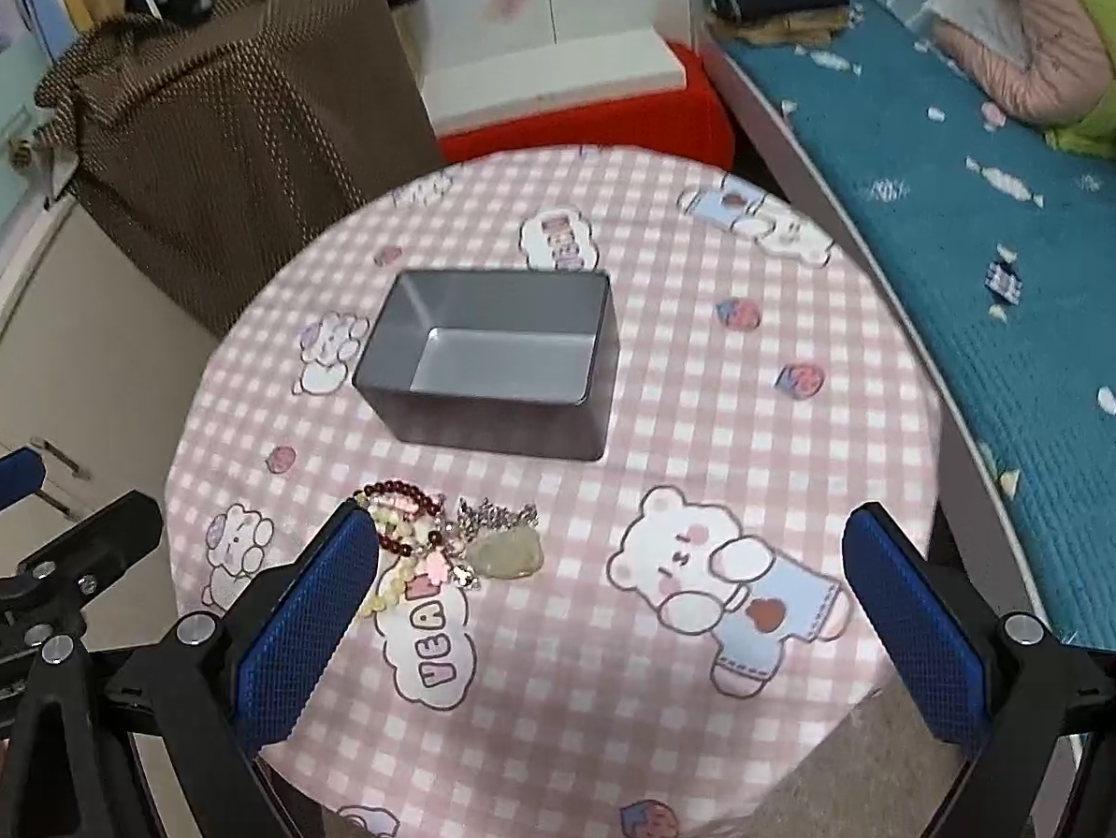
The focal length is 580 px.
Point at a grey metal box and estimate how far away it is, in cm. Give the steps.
Position in the image: (478, 360)
Edges: (478, 449), (494, 270)
Apparent size = √((494 - 478)² + (449 - 270)²) = 180 px
Actual size ≈ 11.2 cm
Distance from the camera = focal length · actual size / apparent size = 580 · 11.2 / 180 = 36.1 cm
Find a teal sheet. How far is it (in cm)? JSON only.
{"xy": [1102, 356], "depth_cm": 63.0}
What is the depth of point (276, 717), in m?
0.065
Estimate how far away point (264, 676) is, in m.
0.065
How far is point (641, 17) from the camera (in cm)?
137.6
